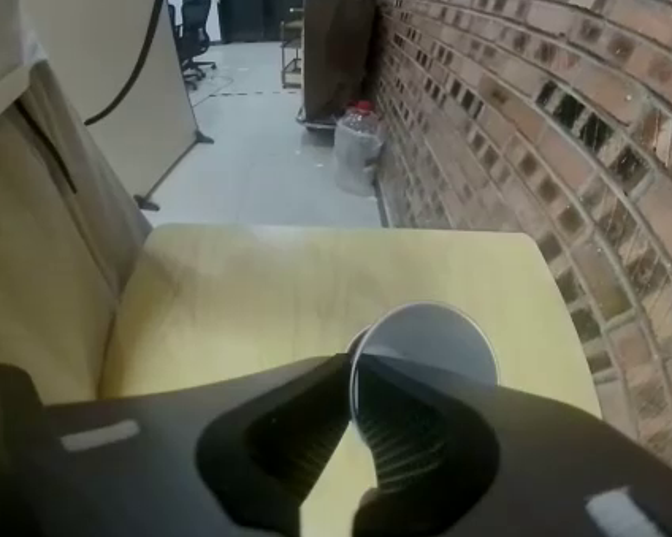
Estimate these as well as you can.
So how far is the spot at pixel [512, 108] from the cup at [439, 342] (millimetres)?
I'd say 491 millimetres.
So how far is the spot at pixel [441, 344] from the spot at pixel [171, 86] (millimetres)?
I'd say 1910 millimetres.
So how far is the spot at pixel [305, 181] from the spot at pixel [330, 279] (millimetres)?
I'd say 1287 millimetres.
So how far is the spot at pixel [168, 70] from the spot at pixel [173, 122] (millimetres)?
I'd say 347 millimetres.
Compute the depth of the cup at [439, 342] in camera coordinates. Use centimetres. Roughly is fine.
Depth: 13 centimetres.
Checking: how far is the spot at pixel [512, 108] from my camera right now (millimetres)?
Roughly 329 millimetres from the viewpoint.
